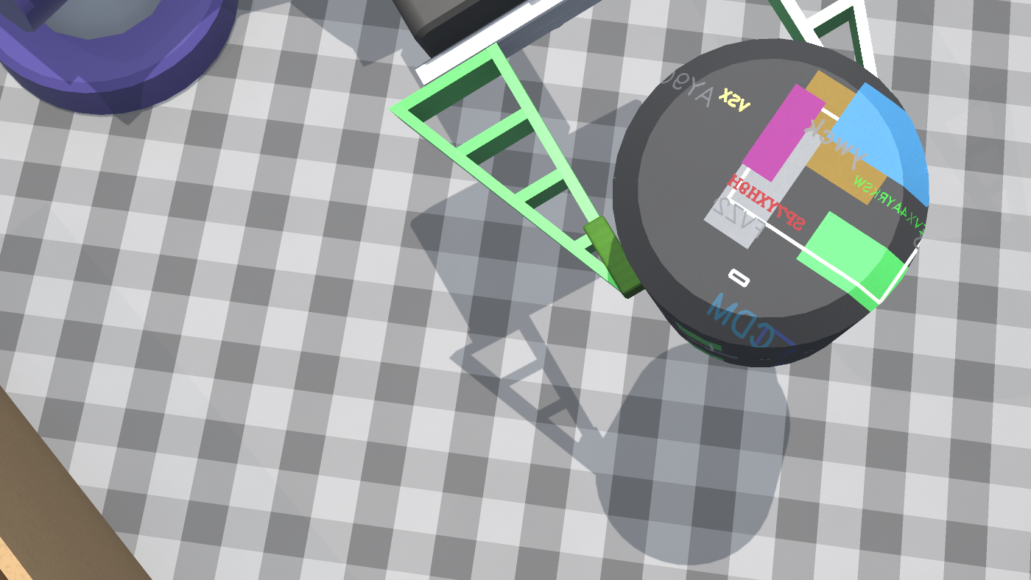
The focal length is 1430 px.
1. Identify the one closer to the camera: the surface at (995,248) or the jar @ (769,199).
The jar @ (769,199) is closest.
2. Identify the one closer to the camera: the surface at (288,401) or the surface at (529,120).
The surface at (529,120) is closest.
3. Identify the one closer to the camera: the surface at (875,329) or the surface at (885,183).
The surface at (885,183) is closest.
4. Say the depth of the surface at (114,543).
Around 26.0 inches.
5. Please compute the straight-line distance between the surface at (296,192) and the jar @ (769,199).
It comes to 18.4 inches.
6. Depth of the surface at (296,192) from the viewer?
The depth is 29.0 inches.
